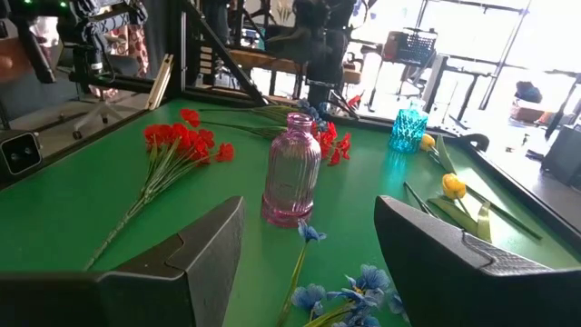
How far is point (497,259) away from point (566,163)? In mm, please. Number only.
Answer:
3873
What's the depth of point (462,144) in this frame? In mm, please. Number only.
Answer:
703
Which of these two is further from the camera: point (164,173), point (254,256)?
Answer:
point (164,173)
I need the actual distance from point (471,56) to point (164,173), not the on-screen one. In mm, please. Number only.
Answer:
4935
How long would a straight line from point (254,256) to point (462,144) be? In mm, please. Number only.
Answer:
619
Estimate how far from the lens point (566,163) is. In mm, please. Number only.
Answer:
2862
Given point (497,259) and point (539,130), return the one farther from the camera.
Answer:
point (539,130)
